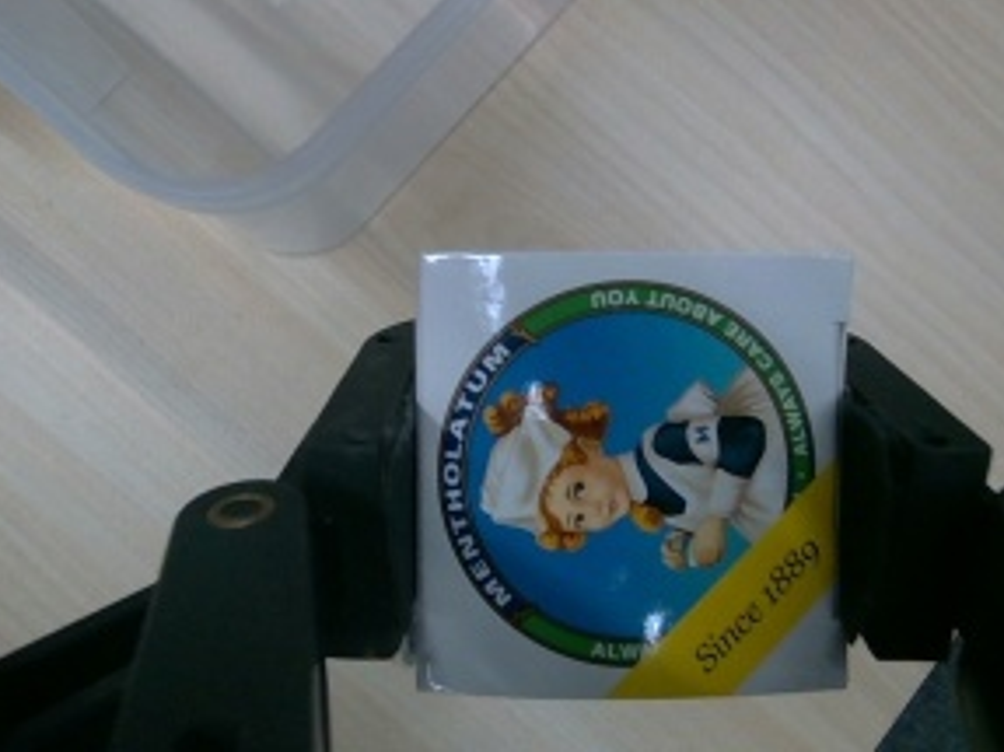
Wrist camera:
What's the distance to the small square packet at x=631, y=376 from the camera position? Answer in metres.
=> approx. 0.080 metres
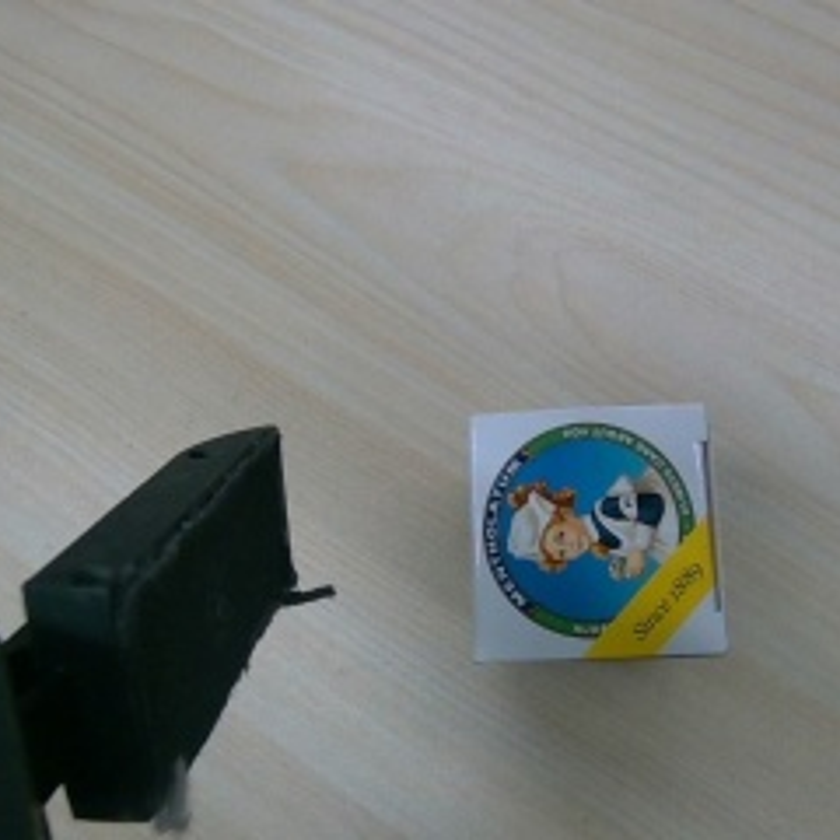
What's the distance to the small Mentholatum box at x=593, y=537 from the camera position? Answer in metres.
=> approx. 0.134 metres
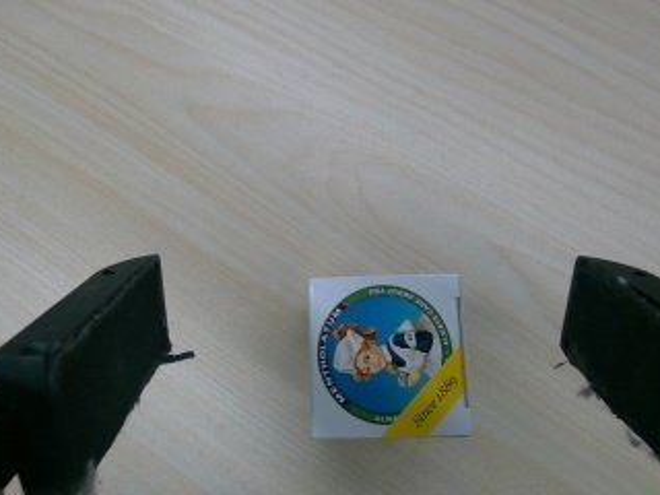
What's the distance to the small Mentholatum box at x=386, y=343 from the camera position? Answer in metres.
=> approx. 0.124 metres
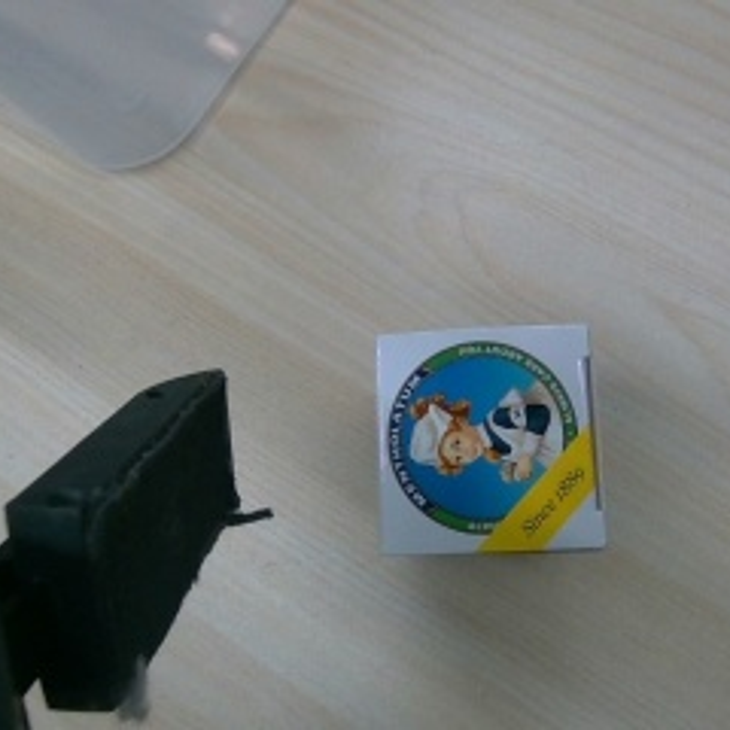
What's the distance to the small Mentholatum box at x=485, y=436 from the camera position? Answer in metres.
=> approx. 0.130 metres
